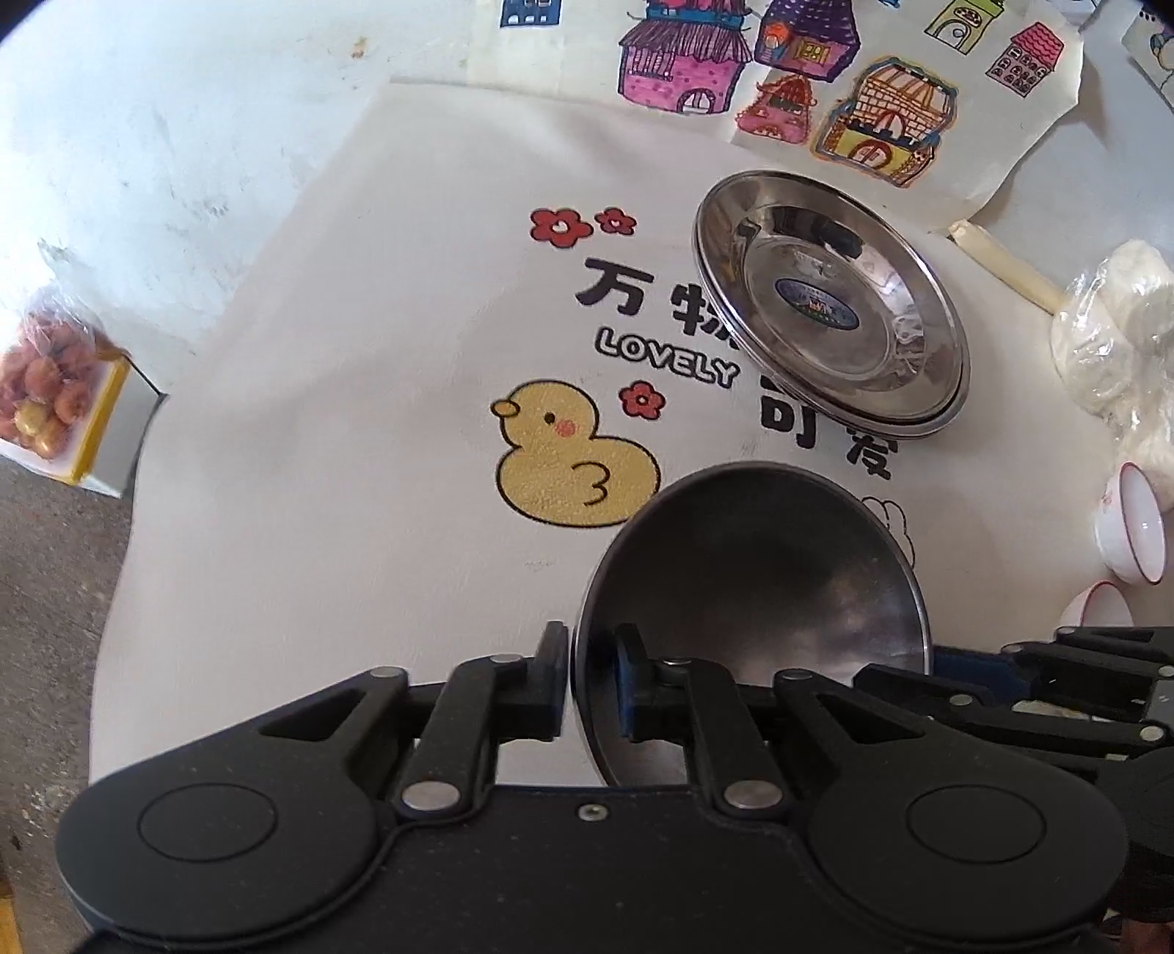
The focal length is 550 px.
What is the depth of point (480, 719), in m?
0.079
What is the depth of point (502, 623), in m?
0.192
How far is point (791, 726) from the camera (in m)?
0.081
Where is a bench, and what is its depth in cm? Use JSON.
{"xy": [331, 588], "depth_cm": 18.2}
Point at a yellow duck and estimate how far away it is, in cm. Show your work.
Pixel: (573, 463)
Edges: (516, 511), (599, 420)
Span in pixels = sqrt((599 - 516)^2 + (511 - 420)^2) = 123 px
Physical span: about 5.1 cm
Depth = focal length * physical span / span in pixels = 550 * 5.1 / 123 = 22.8 cm
